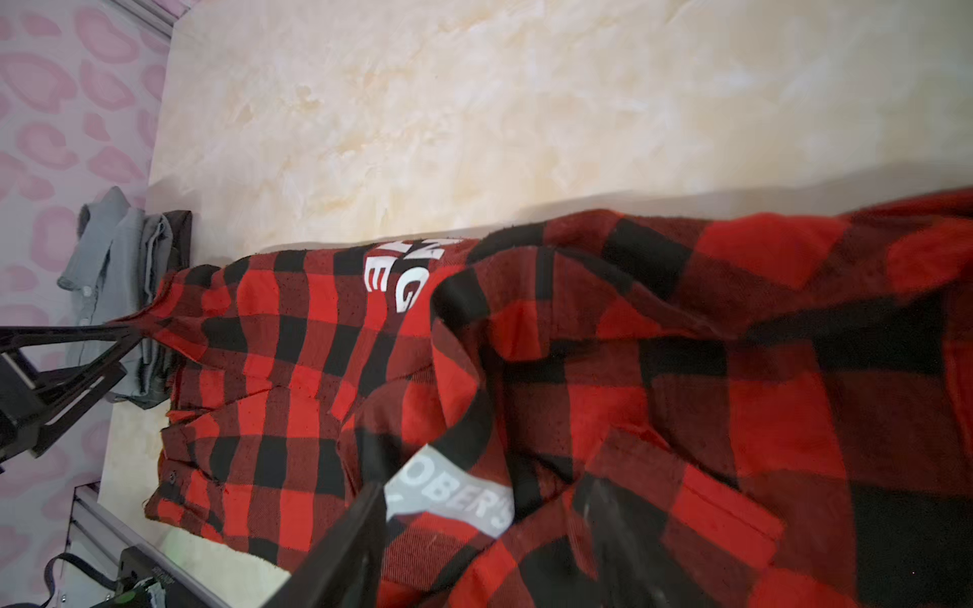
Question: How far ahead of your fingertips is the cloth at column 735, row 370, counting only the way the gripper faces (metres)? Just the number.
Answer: 0.058

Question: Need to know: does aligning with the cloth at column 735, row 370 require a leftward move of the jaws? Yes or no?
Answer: No

